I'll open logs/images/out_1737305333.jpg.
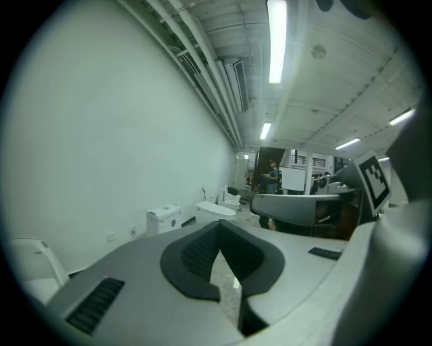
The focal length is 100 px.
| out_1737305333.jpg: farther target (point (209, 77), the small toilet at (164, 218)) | point (209, 77) |
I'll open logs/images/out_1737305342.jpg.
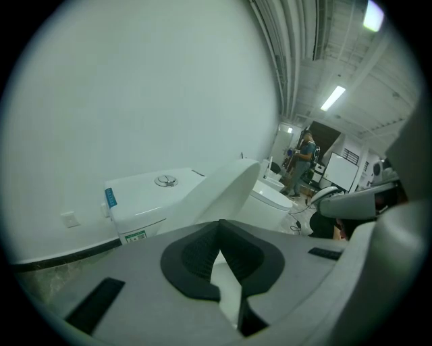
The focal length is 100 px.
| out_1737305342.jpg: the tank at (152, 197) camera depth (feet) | 0.7 |
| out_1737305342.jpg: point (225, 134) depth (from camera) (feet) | 3.4 |
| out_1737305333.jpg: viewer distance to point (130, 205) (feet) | 2.6 |
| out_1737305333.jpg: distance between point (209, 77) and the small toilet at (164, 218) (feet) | 6.4 |
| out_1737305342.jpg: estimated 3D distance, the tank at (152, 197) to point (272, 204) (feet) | 3.0 |
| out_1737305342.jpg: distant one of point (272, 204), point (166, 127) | point (272, 204) |
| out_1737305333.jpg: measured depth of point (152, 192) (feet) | 3.5 |
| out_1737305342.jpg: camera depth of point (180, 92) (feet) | 1.6 |
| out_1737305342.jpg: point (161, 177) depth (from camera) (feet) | 0.9 |
